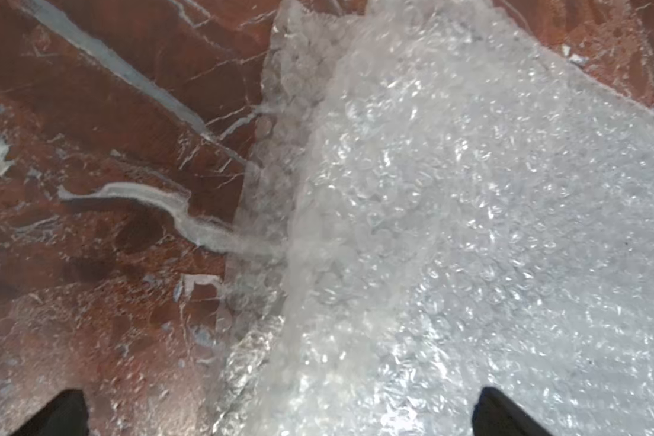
Suppose another picture is butted against this photo's right edge. Is the bubble wrap at column 535, row 242 nearer that shared border than the opposite edge?
Answer: yes
To keep a napkin apart from the bubble wrap at column 535, row 242, which side of the photo, left or right, should it be placed on?
Answer: left
